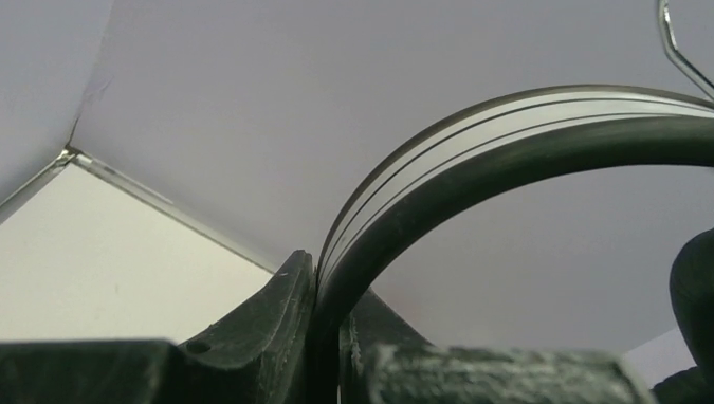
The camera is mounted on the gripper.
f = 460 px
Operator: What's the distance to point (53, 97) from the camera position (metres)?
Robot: 0.674
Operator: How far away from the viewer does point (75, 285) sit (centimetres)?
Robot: 67.4
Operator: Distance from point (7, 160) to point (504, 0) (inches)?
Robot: 28.7
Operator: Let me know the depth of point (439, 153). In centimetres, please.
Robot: 8.7
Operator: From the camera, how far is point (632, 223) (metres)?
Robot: 0.800
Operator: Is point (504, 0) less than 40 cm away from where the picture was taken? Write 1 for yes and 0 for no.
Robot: 0
